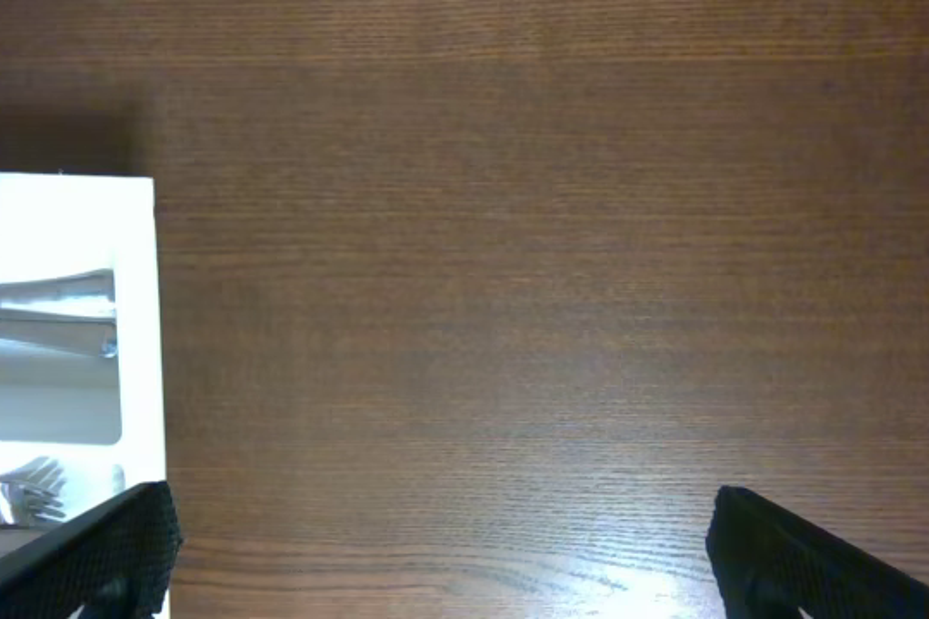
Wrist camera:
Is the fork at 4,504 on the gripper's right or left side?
Left.
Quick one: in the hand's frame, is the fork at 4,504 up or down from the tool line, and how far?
142 mm down.
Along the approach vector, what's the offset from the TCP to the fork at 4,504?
About 146 mm.
